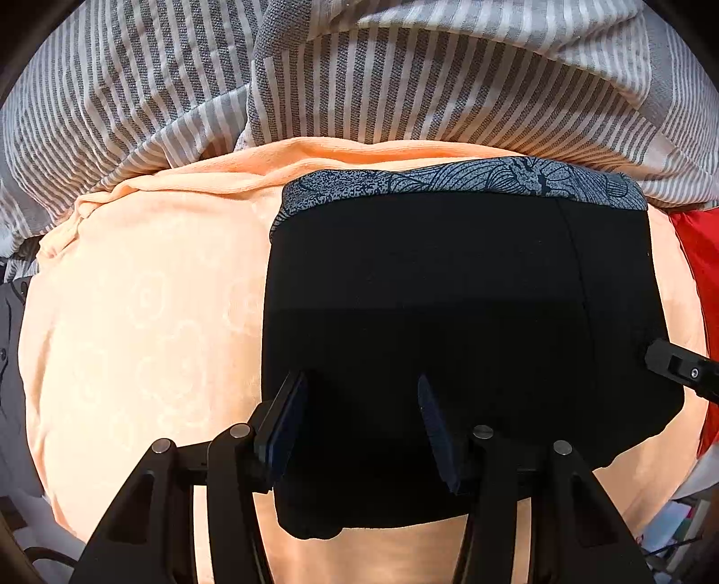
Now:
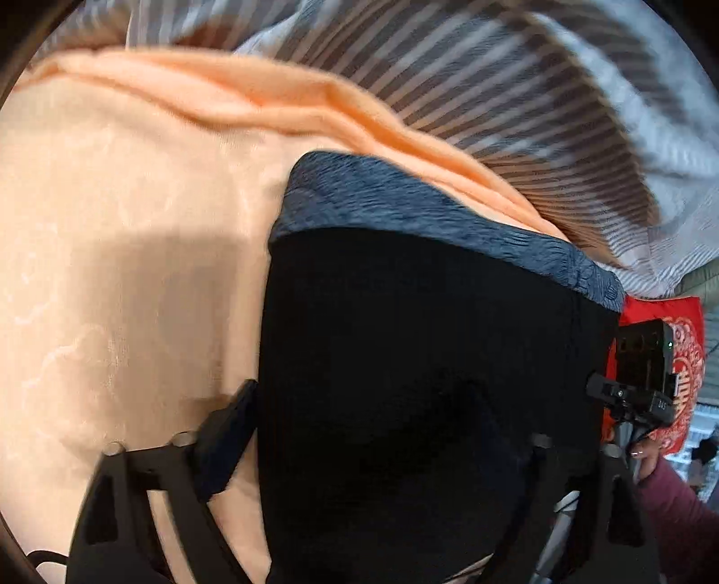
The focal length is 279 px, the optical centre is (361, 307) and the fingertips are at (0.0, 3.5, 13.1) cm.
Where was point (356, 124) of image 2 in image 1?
[329, 159]
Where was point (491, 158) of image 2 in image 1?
[443, 132]
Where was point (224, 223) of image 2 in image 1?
[262, 249]
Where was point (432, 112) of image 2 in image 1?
[375, 126]
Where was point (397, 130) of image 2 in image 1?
[360, 150]
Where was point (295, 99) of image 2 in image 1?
[283, 162]
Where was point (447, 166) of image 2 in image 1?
[413, 156]
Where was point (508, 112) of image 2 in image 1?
[417, 92]
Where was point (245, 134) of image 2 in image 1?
[261, 194]
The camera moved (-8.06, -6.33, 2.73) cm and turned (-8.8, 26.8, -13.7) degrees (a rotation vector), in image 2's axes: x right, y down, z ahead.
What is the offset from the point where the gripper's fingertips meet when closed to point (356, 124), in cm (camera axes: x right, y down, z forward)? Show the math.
Match in image 1: (329, 159)
Lens distortion: significant, but it mostly cancels in the depth
With the camera's turn undone = (329, 159) rotated by (8.8, -26.8, 13.7) degrees = (223, 45)
Shift in x = 223 - 356 = -133 px
Pixels from centre = 223 - 361 = -138 px
Depth = (focal length · move right - pixels from centre · move ahead) / shift = (279 · (-8.06) - (-138) · 2.73) / (-133) = (-2248.74 - (-376.74)) / (-133) = -1872 / (-133) = 14.1 cm
Right of the camera ≈ -0.3 cm
Down from the camera ≈ -11.0 cm
From the fingertips = (right, down, depth) - fingertips = (-0.3, -11.0, 14.1) - (0.0, 3.5, 13.1) = (-0.3, -14.5, 1.0) cm
Between the fingers? no
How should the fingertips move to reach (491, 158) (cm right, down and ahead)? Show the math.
Match in image 1: (443, 132)
Lens distortion: significant, but it mostly cancels in the depth
With the camera's turn undone = (443, 132) rotated by (8.8, -26.8, 13.7) degrees = (359, 90)
Shift in x = 359 - 491 = -132 px
Pixels from centre = 359 - 361 = -2 px
Depth = (focal length · move right - pixels from centre · move ahead) / shift = (279 · (-8.06) - (-2) · 2.73) / (-132) = (-2248.74 - (-5.46)) / (-132) = -2243.28 / (-132) = 17.0 cm
Right of the camera ≈ 9.8 cm
Down from the camera ≈ -11.2 cm
From the fingertips = (right, down, depth) - fingertips = (9.8, -11.2, 17.0) - (0.0, 3.5, 13.1) = (9.8, -14.7, 3.9) cm
Between the fingers? no
